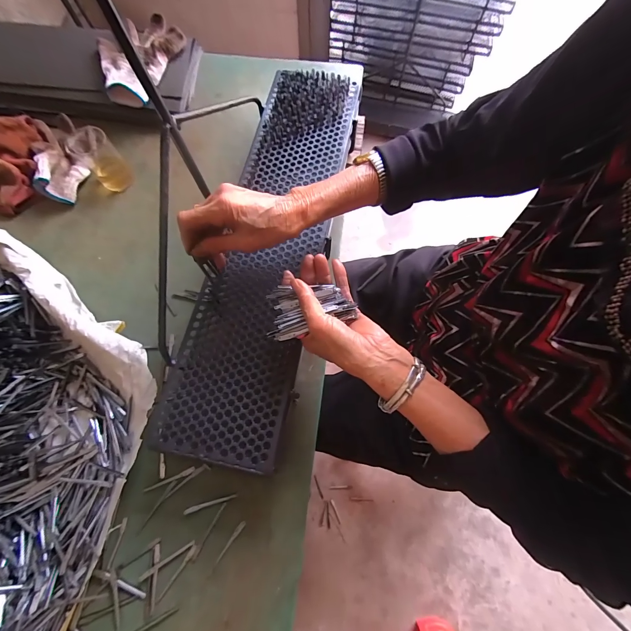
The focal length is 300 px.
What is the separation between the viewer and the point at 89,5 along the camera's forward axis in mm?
1012

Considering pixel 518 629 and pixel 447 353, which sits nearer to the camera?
pixel 447 353

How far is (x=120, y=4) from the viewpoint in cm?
159.4

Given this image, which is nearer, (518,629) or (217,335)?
(217,335)

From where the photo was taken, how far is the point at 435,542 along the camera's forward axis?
2.889 feet

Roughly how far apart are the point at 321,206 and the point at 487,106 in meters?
0.186

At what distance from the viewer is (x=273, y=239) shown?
335 millimetres

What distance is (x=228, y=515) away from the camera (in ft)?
1.241

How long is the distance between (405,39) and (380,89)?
0.239 m

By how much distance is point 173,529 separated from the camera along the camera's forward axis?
0.373 m

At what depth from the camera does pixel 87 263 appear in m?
0.485

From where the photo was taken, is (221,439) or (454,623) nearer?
(221,439)

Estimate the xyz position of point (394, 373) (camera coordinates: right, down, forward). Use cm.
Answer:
(7.4, 5.5, 28.5)

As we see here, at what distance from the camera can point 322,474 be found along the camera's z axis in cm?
93.1

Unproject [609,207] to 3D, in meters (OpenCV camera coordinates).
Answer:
(0.181, -0.066, 0.186)

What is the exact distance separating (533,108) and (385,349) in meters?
0.229

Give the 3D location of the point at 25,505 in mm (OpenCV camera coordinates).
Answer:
(-347, 227, 361)

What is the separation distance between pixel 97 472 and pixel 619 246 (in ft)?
1.846

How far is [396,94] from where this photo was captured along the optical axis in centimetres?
136.3

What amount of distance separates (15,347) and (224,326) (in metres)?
0.307

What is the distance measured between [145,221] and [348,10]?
49.60 inches

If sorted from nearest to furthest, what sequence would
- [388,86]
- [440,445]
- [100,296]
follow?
[440,445] → [100,296] → [388,86]

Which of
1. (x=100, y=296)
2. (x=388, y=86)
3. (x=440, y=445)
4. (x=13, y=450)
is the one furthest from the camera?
(x=388, y=86)
